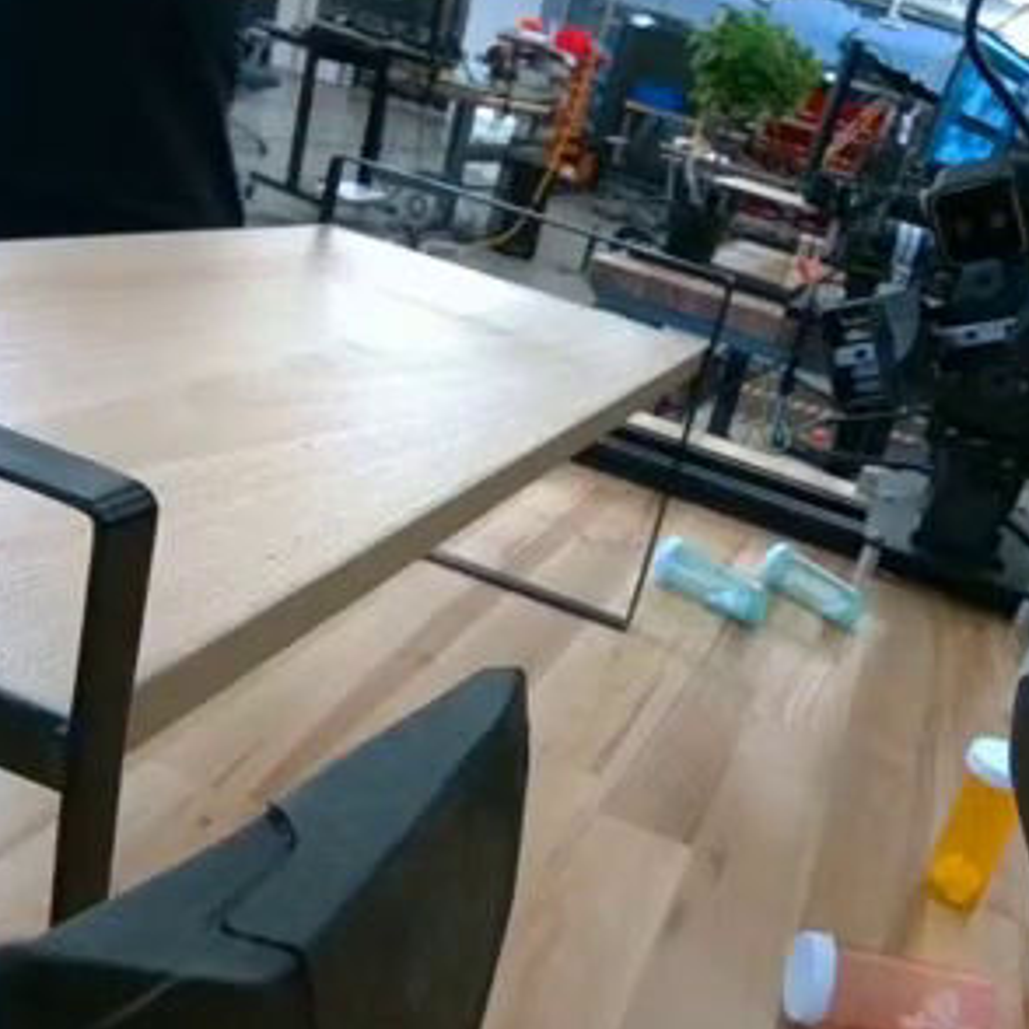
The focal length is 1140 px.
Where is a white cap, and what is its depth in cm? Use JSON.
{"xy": [810, 964], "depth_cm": 34.0}
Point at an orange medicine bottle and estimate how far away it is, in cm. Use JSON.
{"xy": [981, 817], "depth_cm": 41.5}
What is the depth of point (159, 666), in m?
0.166
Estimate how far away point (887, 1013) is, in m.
0.333
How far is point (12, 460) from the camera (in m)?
0.138
